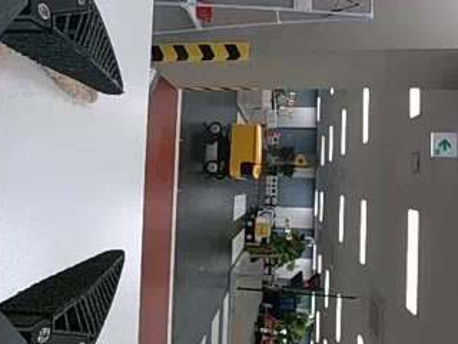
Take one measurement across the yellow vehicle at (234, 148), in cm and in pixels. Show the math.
Actual size ≈ 70.0 cm
Endpoints: (232, 176), (236, 125)
Size in pixels = √((236 − 232)² + (176 − 125)²) = 51 px
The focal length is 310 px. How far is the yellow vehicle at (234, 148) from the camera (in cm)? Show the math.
Depth = focal length × actual size ÷ size in pixels = 310 × 70.0 ÷ 51 = 425.5 cm
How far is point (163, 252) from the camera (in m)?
2.879
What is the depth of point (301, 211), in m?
11.253
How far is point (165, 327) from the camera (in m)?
2.951
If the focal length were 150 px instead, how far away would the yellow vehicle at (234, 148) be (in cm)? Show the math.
Depth = focal length × actual size ÷ size in pixels = 150 × 70.0 ÷ 51 = 205.9 cm
